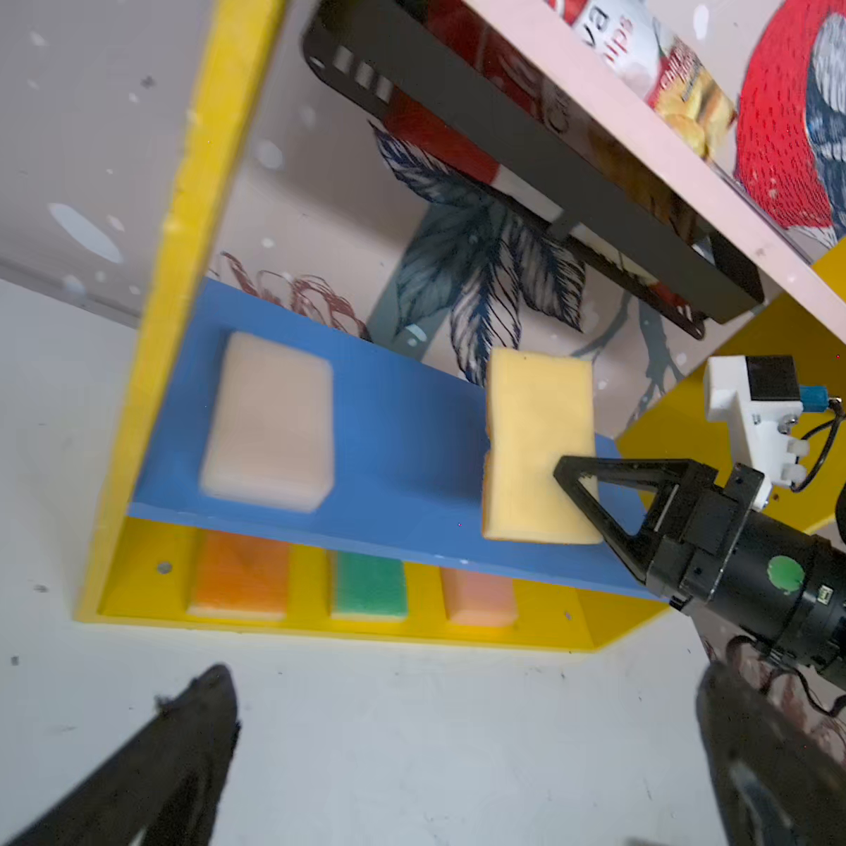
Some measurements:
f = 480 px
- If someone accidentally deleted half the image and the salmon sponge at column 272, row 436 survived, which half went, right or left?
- Right.
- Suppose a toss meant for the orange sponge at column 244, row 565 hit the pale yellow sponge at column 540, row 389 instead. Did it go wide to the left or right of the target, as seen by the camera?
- Right.
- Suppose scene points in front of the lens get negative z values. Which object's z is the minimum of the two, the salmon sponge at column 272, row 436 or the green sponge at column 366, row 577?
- The green sponge.
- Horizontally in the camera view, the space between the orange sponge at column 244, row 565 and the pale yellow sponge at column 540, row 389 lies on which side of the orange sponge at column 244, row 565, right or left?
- Right.
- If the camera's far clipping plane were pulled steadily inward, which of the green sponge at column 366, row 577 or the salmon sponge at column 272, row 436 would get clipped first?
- The green sponge.
